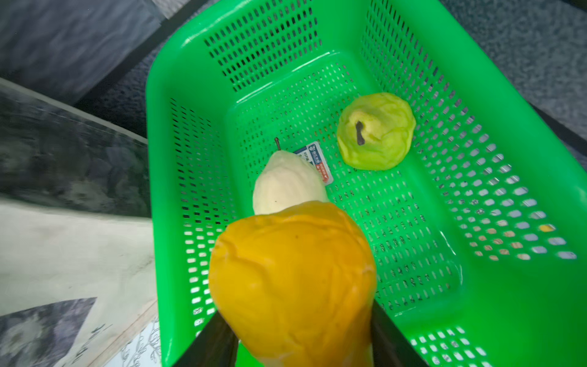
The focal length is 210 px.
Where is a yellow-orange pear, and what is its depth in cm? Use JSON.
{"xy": [292, 269], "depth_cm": 6.6}
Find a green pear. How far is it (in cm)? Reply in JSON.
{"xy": [374, 132], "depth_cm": 15.5}
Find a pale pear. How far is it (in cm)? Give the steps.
Position in the image: (286, 184)
Edges: (254, 186), (319, 172)
Apparent size = √((319 − 254)² + (186 − 172)²) = 66 px
Real size ≈ 6.0 cm
Depth = focal length × real size ÷ apparent size = 210 × 6.0 ÷ 66 = 19.1 cm
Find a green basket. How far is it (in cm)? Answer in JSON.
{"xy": [524, 132], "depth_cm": 11.6}
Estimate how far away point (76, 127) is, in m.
0.197
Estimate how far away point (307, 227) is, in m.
0.075
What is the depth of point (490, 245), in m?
0.156
